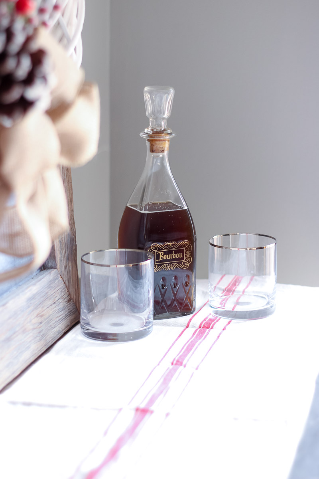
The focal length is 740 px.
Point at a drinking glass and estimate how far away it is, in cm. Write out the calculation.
Position in the image: (117, 294)
Endpoints: (114, 341), (119, 249)
Apparent span = sqrt((119 - 114)^2 + (341 - 249)^2) = 92 px
Real span: about 10.6 cm
Depth = focal length * real span / apparent span = 740 * 10.6 / 92 = 85.3 cm
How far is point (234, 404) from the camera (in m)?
0.732
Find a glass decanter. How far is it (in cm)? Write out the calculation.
Position in the image: (162, 216)
Endpoints: (148, 88), (172, 316)
Apparent span = sqrt((172 - 148)^2 + (316 - 88)^2) = 229 px
Real span: about 28.2 cm
Depth = focal length * real span / apparent span = 740 * 28.2 / 229 = 91.1 cm
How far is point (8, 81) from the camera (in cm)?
60.5
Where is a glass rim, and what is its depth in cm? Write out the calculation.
Position in the image: (118, 249)
Endpoints: (81, 258), (153, 257)
Apparent span = sqrt((153 - 81)^2 + (258 - 257)^2) = 72 px
Real span: about 8.4 cm
Depth = focal length * real span / apparent span = 740 * 8.4 / 72 = 86.3 cm
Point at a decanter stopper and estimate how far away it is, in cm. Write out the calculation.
Position in the image: (158, 107)
Endpoints: (158, 86), (158, 131)
Apparent span = 131 - 86 = 45 px
Real span: about 5.4 cm
Depth = focal length * real span / apparent span = 740 * 5.4 / 45 = 88.8 cm
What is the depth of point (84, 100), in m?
0.668
